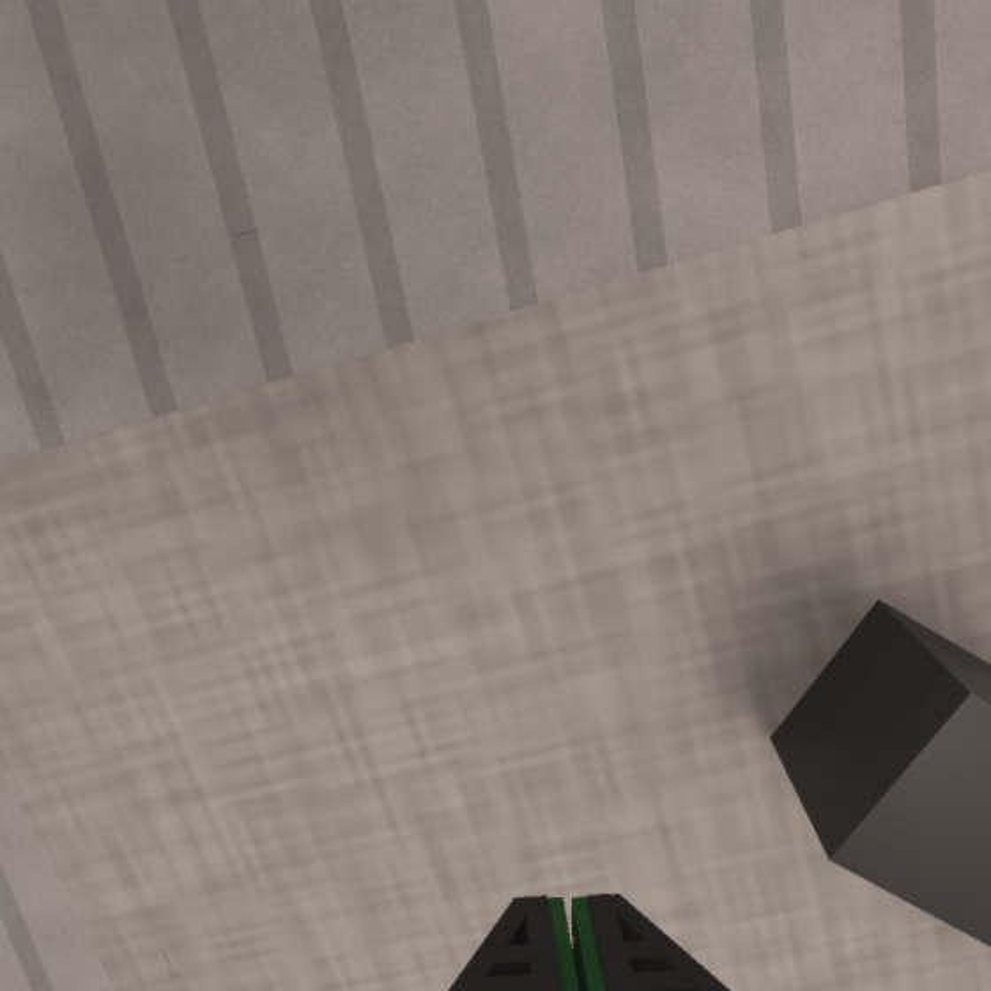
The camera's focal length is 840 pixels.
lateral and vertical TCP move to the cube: 0.06 m right, 0.01 m up
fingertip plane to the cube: 0.03 m
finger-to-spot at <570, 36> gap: 0.14 m
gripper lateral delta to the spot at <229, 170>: 0.06 m left
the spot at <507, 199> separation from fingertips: 0.11 m
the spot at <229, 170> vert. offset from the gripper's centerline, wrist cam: 0.11 m up
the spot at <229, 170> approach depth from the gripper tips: 0.05 m
